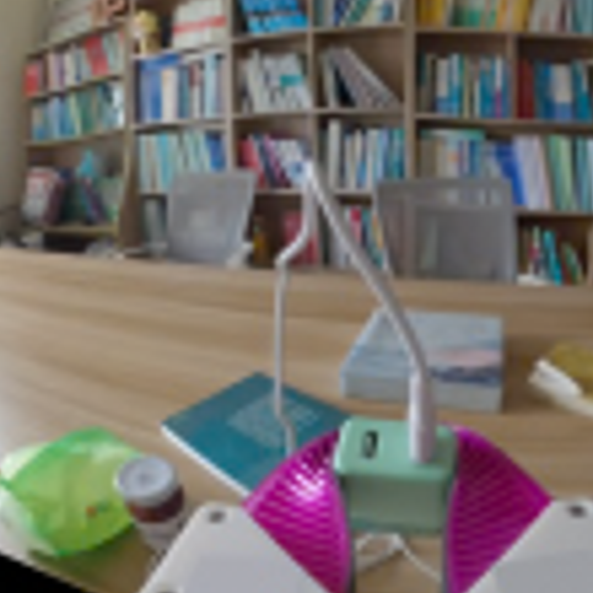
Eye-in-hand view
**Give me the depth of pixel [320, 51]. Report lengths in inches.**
69.6 in

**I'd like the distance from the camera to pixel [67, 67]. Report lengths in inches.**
90.1 in

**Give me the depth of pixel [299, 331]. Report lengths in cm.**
80.9 cm

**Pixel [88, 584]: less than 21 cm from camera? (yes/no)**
no

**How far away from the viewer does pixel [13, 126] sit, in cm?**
241.7 cm

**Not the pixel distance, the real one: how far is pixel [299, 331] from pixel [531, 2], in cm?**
158.9 cm

